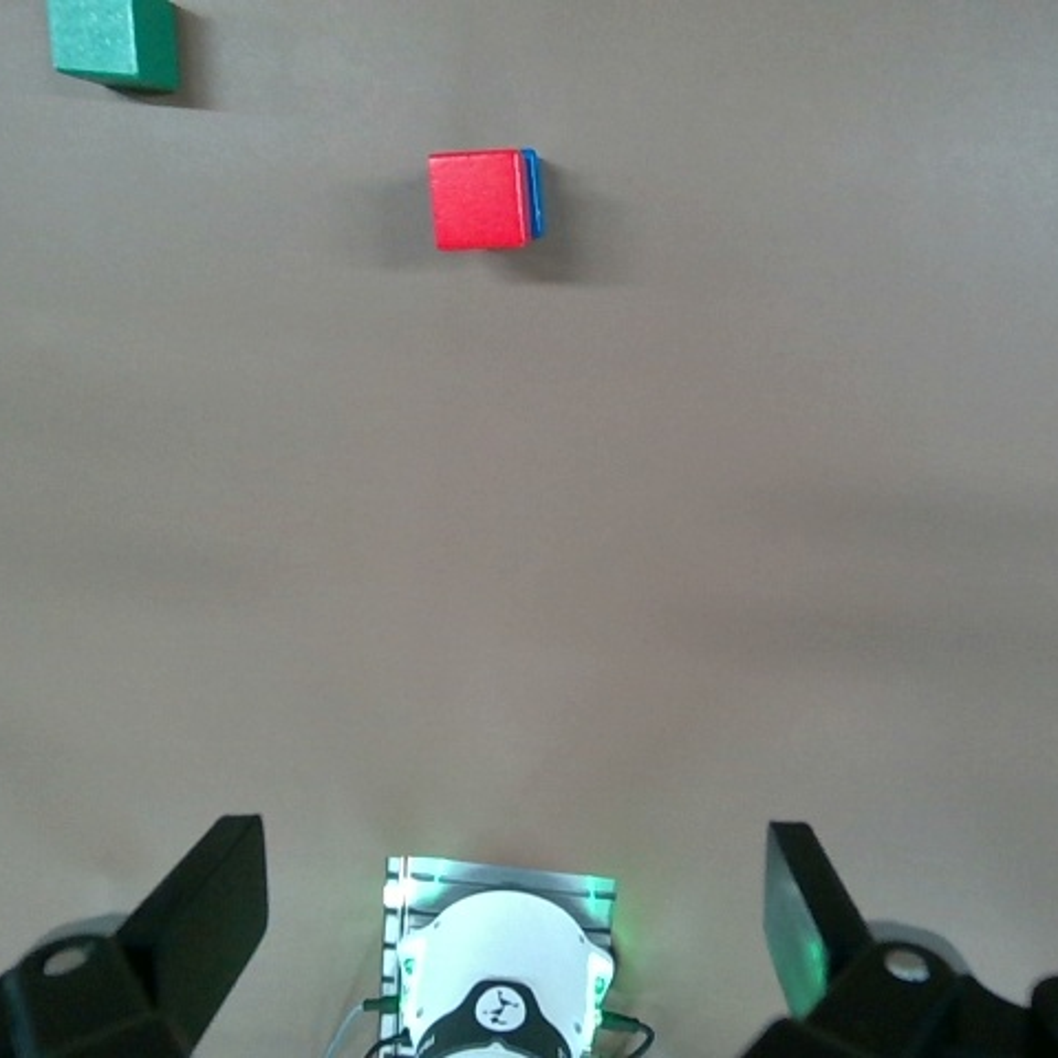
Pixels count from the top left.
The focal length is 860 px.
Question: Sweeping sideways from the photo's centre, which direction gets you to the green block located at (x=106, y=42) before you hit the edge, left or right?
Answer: left

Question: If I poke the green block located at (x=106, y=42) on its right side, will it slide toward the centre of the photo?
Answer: no

